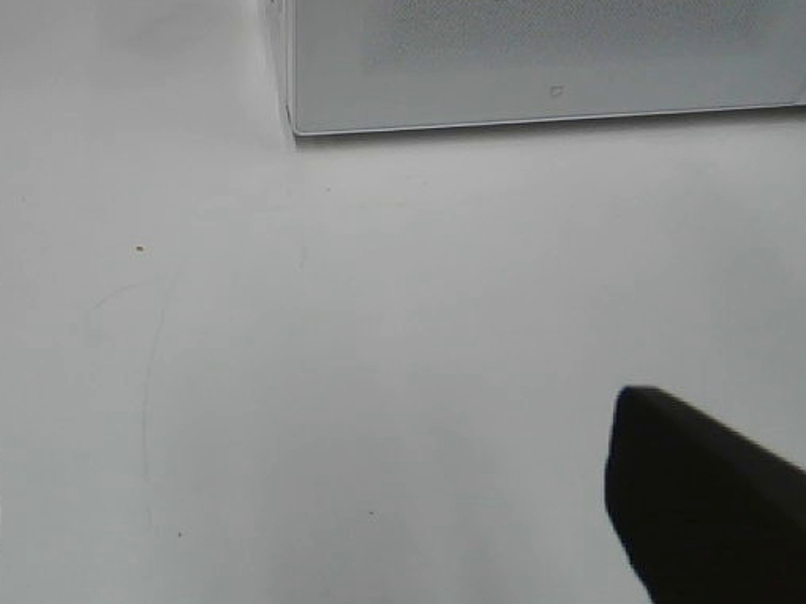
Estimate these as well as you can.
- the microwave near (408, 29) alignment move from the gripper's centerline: 7 centimeters to the right and 4 centimeters up
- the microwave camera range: 47 centimeters
